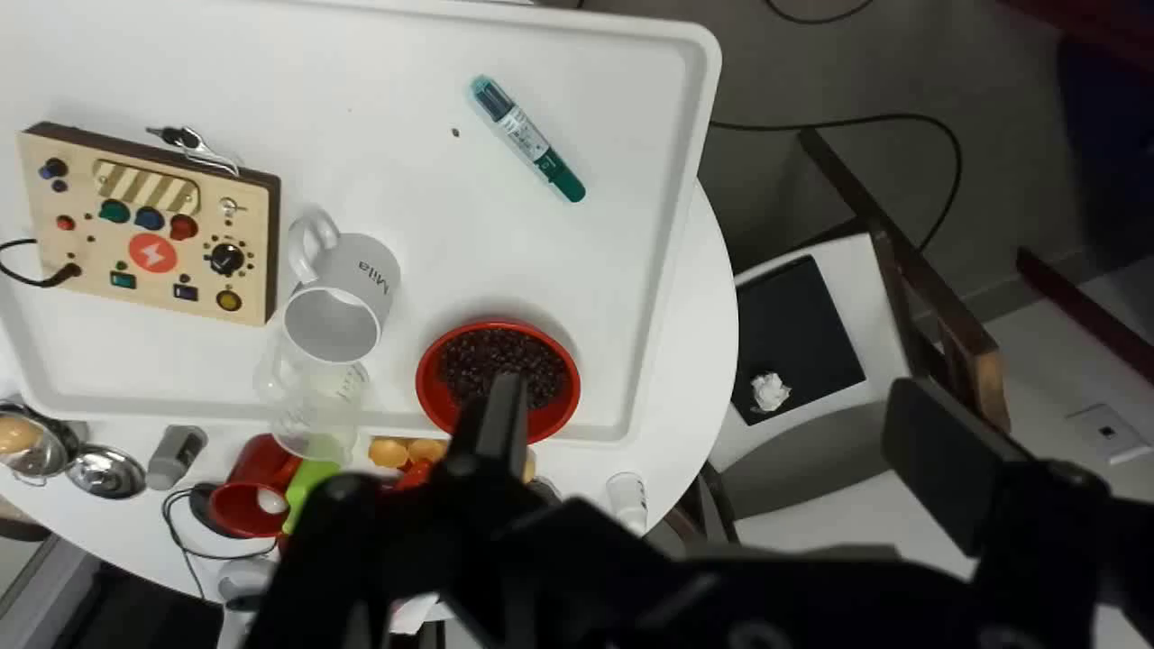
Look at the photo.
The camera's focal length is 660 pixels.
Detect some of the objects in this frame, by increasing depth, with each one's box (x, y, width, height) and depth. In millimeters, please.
- green marker: [472, 76, 114, 127]; 534 mm
- white tray: [0, 0, 720, 443]; 553 mm
- wooden electronic control box: [19, 122, 260, 203]; 561 mm
- clear glass cup: [253, 324, 116, 142]; 613 mm
- white mug: [282, 209, 118, 154]; 627 mm
- red bowl: [416, 321, 164, 122]; 664 mm
- red cup: [209, 434, 92, 103]; 705 mm
- gray plastic bottle: [145, 425, 62, 65]; 711 mm
- metal bowl: [0, 396, 87, 90]; 723 mm
- white chair: [710, 233, 201, 238]; 1046 mm
- crumpled white paper: [751, 372, 41, 42]; 1162 mm
- white chair: [737, 471, 238, 108]; 1175 mm

